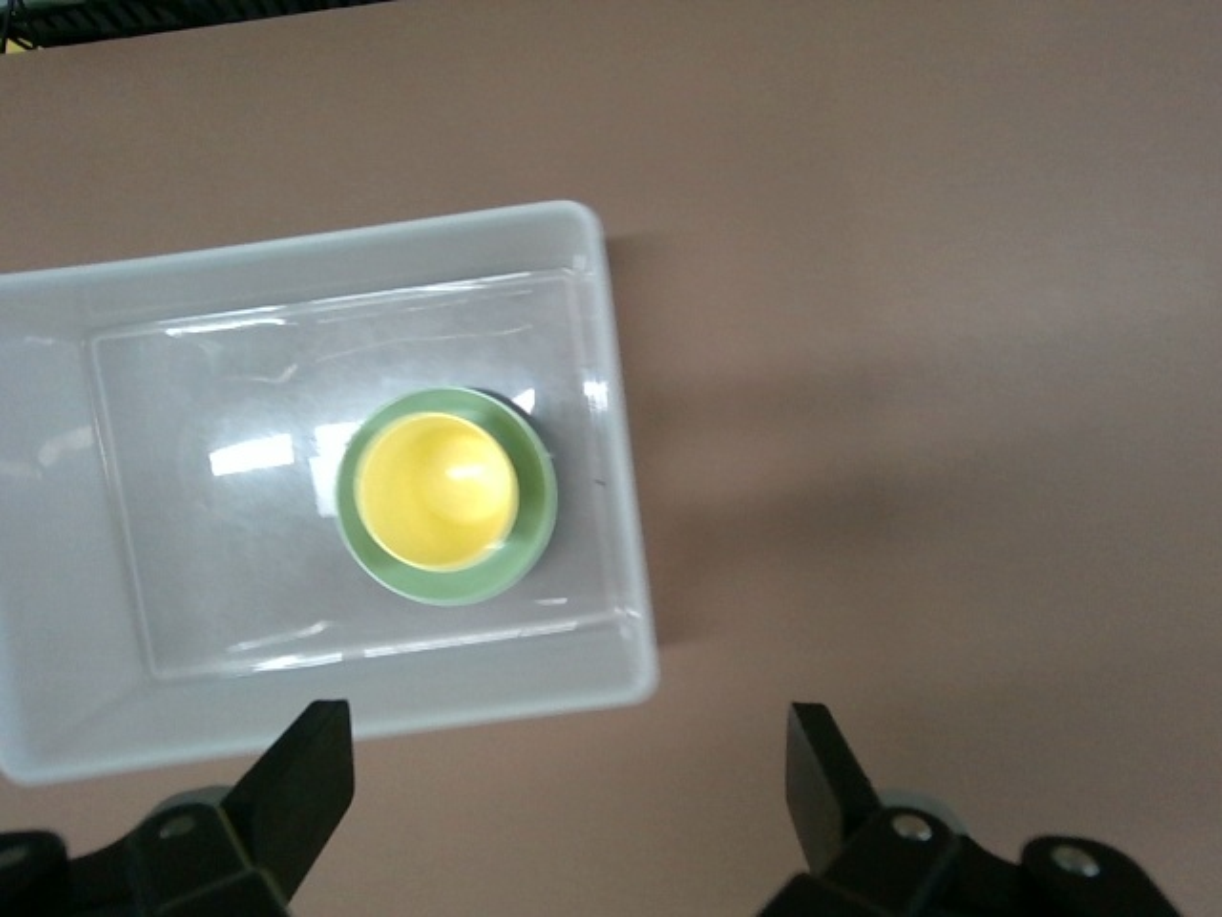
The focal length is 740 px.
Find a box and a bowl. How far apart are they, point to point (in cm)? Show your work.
Box: at (287, 260), depth ≈ 36.1 cm
Bowl: at (537, 541), depth ≈ 39.6 cm
Offset in the image plane ≈ 18.5 cm
Depth offset = 39.6 − 36.1 = 3.5 cm
Total distance = √(offset in the image plane² + depth offset²) = √(18.5² + 3.5²) = 18.8 cm
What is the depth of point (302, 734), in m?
0.133
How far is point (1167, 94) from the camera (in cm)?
44.2
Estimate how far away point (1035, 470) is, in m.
0.457
